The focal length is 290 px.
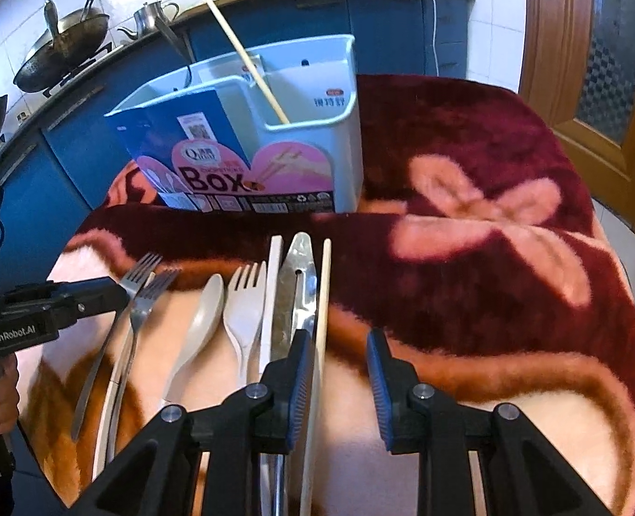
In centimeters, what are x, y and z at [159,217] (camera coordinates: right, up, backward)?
(-14.8, 3.8, -23.5)

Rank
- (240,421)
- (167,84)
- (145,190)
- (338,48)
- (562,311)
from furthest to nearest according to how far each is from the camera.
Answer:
(145,190) > (167,84) > (338,48) > (562,311) > (240,421)

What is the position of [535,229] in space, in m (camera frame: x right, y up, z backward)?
(0.149, 0.021, -0.154)

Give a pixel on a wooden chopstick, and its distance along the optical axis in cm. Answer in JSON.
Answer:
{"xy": [248, 63], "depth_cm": 15.8}

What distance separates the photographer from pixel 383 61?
79.1cm

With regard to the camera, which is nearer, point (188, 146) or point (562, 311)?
point (562, 311)

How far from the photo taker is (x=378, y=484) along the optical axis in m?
0.092

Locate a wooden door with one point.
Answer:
[616, 58]

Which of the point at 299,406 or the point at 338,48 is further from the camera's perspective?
the point at 338,48

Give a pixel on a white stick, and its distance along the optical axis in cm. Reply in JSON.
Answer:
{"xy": [271, 296], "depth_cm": 15.4}

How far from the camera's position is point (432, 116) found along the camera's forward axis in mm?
267

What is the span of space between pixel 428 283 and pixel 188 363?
138 millimetres

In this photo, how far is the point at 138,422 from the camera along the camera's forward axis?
12.4 cm

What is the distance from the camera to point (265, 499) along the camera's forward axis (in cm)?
9.1

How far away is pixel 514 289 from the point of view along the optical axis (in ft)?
0.433

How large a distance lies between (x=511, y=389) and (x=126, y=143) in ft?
0.969

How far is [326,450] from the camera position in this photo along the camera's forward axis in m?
0.106

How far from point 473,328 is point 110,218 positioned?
356 mm

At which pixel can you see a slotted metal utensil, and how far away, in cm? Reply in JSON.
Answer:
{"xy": [297, 287], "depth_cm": 15.9}

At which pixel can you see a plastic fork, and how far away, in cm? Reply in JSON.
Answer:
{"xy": [243, 310], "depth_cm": 15.1}

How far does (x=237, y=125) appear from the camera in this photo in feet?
0.463

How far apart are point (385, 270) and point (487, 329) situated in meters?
0.066
